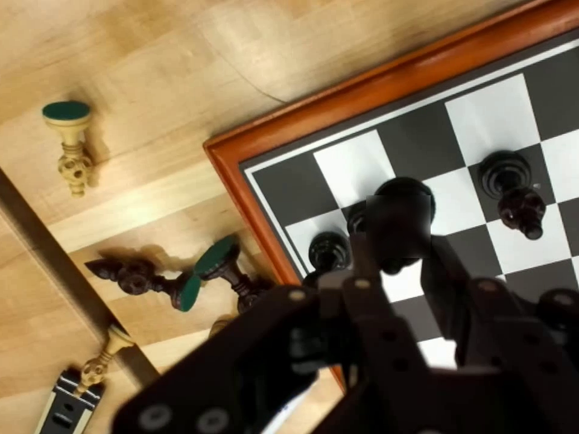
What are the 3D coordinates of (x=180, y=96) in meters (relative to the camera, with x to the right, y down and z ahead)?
(-0.069, -0.076, 0.287)

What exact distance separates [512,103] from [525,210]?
64 mm

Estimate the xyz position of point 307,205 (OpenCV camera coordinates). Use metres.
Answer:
(0.011, -0.007, 0.280)

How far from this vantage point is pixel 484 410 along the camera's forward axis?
0.267 feet

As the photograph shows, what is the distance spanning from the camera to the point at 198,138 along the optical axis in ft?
0.976

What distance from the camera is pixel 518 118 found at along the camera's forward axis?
227mm

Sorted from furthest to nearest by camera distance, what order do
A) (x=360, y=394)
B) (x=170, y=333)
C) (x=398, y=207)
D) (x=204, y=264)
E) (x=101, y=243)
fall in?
(x=170, y=333) → (x=101, y=243) → (x=204, y=264) → (x=398, y=207) → (x=360, y=394)

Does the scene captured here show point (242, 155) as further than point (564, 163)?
Yes

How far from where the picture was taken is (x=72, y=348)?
0.428m

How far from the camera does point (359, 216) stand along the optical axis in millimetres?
265

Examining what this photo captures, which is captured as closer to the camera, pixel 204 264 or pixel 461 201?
pixel 461 201

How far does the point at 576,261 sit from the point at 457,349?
177 millimetres

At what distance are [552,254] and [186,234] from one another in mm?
249

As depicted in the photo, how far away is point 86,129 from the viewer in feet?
1.032

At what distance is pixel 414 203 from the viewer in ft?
0.565

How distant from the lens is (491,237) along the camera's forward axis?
0.860 feet

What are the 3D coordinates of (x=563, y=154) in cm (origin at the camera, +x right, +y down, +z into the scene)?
(14.9, -3.4, 23.1)

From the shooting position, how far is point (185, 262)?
13.78 inches

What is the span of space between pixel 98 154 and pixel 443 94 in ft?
0.771

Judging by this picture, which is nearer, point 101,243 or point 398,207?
point 398,207

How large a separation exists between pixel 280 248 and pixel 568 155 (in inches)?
7.12

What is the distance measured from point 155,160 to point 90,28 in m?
0.088

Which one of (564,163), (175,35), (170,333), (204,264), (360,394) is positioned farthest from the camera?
(170,333)
